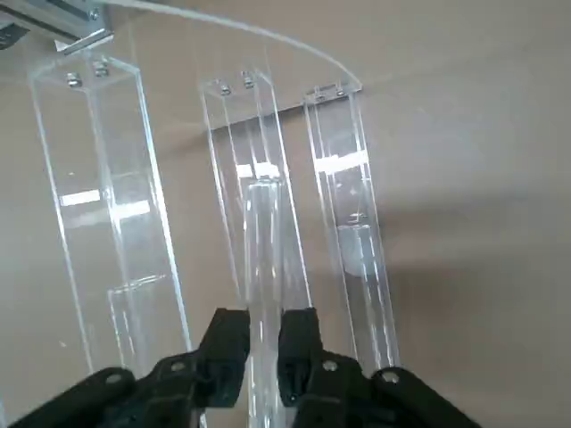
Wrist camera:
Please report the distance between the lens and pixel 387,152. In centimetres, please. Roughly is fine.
It's 31 cm away.

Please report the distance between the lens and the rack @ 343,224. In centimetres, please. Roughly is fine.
It's 33 cm away.

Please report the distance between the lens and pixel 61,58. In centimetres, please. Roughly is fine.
It's 43 cm away.

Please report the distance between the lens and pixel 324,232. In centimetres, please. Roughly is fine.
It's 34 cm away.

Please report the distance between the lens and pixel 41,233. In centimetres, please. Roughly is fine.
It's 47 cm away.

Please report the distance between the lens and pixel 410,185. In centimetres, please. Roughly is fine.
It's 31 cm away.

